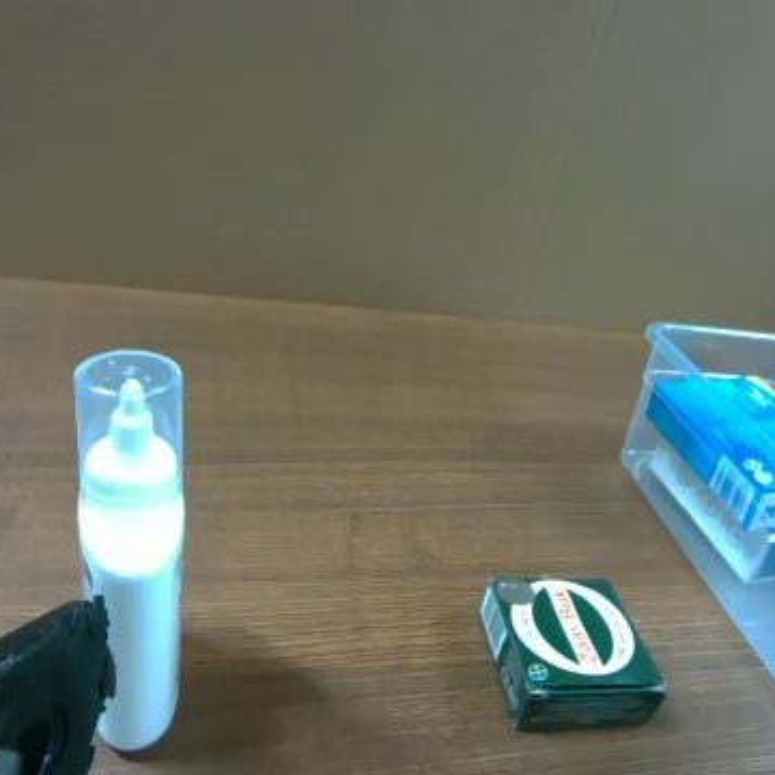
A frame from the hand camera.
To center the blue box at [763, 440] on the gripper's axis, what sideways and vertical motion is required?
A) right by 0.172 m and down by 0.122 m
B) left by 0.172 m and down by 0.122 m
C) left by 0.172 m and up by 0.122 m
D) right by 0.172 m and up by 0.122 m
A
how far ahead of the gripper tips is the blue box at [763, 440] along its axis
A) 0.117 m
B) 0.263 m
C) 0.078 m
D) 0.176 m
B
